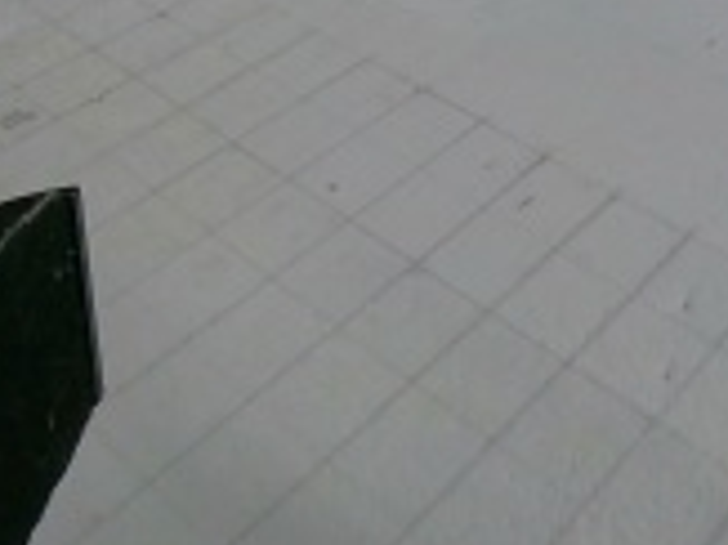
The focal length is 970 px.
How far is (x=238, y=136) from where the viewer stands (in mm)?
236

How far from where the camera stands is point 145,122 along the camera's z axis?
23.9 cm

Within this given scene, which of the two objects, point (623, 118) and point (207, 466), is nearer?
point (207, 466)

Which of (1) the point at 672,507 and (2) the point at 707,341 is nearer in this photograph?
(1) the point at 672,507

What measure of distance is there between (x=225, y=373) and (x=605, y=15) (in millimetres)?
158

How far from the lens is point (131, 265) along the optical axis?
0.21 metres

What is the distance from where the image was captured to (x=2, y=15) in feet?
0.90

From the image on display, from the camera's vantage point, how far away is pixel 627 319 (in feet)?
0.65

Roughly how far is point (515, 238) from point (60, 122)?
11.5 centimetres

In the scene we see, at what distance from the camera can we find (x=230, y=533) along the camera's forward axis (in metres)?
0.17

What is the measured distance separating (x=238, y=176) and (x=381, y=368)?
0.06m

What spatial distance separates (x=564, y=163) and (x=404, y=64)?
54mm

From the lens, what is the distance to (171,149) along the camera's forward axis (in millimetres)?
232

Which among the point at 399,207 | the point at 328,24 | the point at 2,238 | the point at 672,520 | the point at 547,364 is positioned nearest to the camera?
the point at 2,238

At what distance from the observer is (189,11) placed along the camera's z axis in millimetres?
274

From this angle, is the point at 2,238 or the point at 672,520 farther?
the point at 672,520

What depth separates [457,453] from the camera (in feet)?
0.58

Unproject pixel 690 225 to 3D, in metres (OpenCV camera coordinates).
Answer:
(0.073, -0.011, 0.215)

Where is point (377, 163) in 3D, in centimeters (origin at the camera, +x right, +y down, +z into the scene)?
(0.3, -2.6, 22.9)

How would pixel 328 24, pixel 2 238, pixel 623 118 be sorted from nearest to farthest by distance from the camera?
pixel 2 238 → pixel 623 118 → pixel 328 24

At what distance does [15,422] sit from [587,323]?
134 millimetres

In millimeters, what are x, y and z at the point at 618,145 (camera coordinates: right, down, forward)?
(62, -31, 234)
